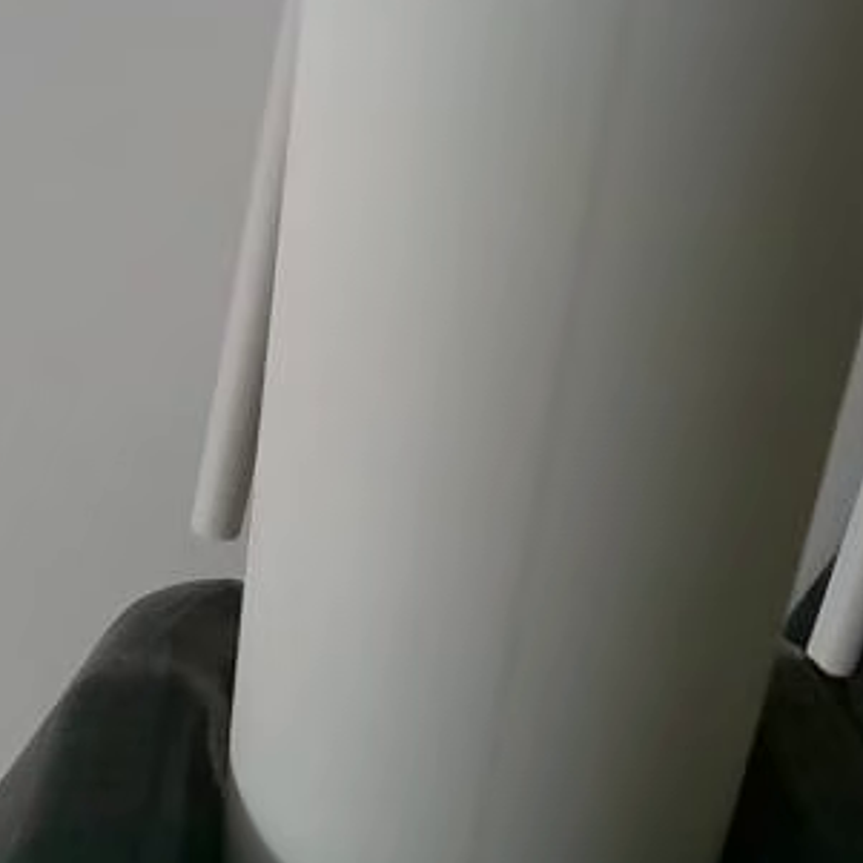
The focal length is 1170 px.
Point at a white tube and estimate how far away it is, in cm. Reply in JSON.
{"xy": [612, 64], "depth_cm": 5.3}
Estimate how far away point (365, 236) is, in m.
0.058
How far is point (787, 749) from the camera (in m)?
0.067
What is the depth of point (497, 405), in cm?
5.6
